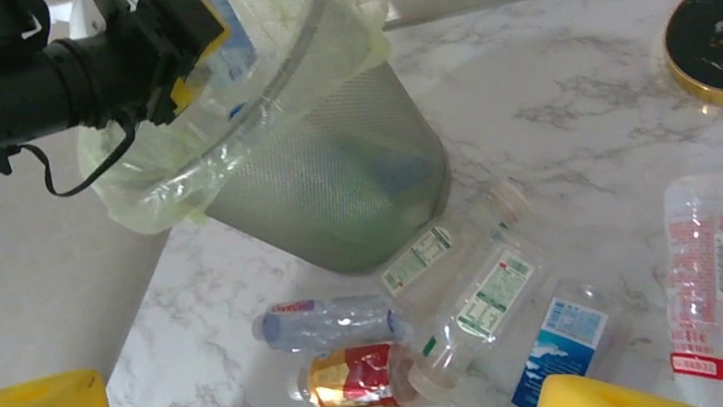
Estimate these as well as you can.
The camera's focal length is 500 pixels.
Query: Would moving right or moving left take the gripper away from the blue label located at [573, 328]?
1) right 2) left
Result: 2
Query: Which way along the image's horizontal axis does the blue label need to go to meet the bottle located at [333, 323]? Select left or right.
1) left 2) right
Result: 1
